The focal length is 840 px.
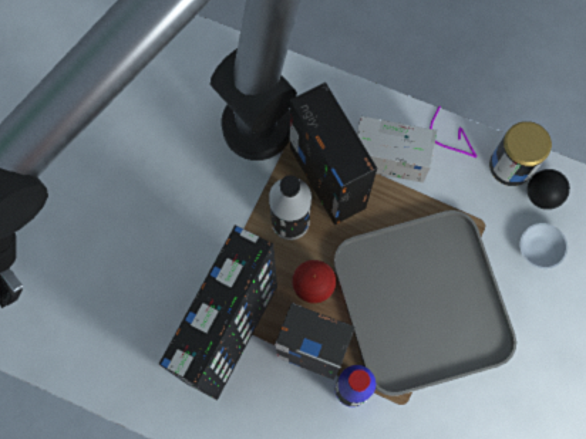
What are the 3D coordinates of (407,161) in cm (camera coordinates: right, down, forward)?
(18.3, -9.3, 136.4)

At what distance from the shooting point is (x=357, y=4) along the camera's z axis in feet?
7.906

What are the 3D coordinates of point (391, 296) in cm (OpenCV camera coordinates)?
(16.2, 12.6, 137.8)

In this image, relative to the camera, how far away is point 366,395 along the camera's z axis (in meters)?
1.213

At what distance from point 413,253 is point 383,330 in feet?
0.454

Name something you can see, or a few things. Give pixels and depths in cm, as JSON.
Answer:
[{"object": "bowl", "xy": [544, 246], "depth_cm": 140.2}, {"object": "box", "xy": [330, 154], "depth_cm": 123.3}, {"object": "bottle", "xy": [290, 208], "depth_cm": 126.3}, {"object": "ball", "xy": [548, 189], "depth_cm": 136.7}]

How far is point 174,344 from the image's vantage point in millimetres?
1070

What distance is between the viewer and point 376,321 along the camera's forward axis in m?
1.366

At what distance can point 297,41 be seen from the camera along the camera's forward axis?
7.804 feet

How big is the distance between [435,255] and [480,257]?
0.236 feet

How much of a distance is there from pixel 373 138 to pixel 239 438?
527 mm

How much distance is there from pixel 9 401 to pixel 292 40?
1235 millimetres

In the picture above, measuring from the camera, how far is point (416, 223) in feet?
4.621

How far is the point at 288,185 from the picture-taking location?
4.036 ft

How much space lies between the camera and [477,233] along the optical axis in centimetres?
139.0
